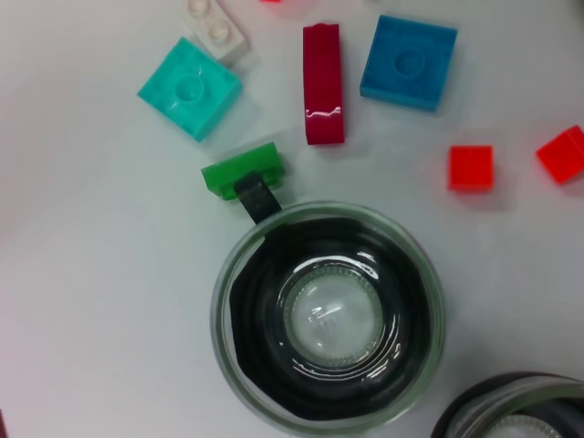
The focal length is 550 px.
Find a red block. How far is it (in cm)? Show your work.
Pixel: (323, 78)
Opposite edges: (320, 24), (325, 143)
Span in pixels = √((325 − 320)² + (143 − 24)²) = 119 px
Physical span ≈ 5.1 cm
Distance from the camera = focal length × physical span / span in pixels = 550 × 5.1 / 119 = 23.6 cm
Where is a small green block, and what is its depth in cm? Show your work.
Pixel: (262, 160)
Opposite edges: (208, 188), (280, 160)
Span in pixels = √((280 − 208)² + (188 − 160)²) = 77 px
Physical span ≈ 3.0 cm
Distance from the camera = focal length × physical span / span in pixels = 550 × 3.0 / 77 = 21.4 cm
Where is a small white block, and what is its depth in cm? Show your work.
Pixel: (205, 18)
Opposite edges: (198, 40), (228, 17)
Span in pixels = √((228 − 198)² + (40 − 17)²) = 38 px
Physical span ≈ 1.6 cm
Distance from the camera = focal length × physical span / span in pixels = 550 × 1.6 / 38 = 23.2 cm
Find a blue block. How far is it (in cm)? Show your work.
Pixel: (406, 70)
Opposite edges: (397, 103), (418, 22)
Span in pixels = √((418 − 397)² + (103 − 22)²) = 84 px
Physical span ≈ 3.4 cm
Distance from the camera = focal length × physical span / span in pixels = 550 × 3.4 / 84 = 22.3 cm
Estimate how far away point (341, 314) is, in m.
0.214
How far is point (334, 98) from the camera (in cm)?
22.2
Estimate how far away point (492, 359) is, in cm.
20.9
